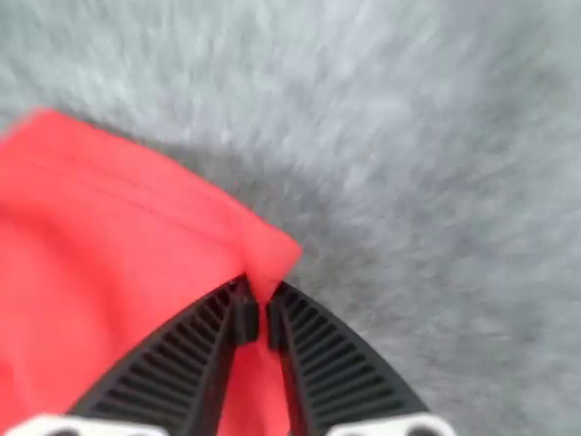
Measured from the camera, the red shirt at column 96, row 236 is 5.5 in away.
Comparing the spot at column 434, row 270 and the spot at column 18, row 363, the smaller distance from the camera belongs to the spot at column 18, row 363.
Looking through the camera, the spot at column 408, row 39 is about 6.1 in away.
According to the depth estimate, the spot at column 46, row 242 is 5.4 in from the camera.
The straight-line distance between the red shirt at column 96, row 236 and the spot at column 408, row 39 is 4.8 in.
